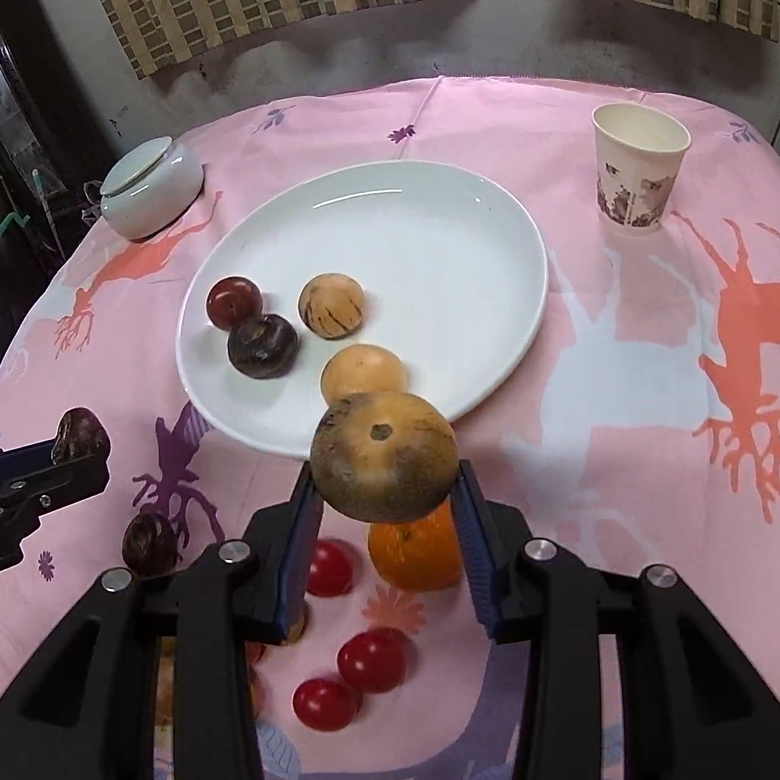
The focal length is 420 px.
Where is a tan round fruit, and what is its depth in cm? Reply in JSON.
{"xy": [385, 455], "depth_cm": 10.4}
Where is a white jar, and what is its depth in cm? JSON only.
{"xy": [152, 184], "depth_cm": 38.0}
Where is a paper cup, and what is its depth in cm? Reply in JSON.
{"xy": [632, 181], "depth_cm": 22.0}
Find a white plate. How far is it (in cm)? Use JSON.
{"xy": [449, 260], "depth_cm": 28.4}
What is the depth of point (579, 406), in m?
0.21
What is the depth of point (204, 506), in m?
0.23
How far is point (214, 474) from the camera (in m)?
0.24
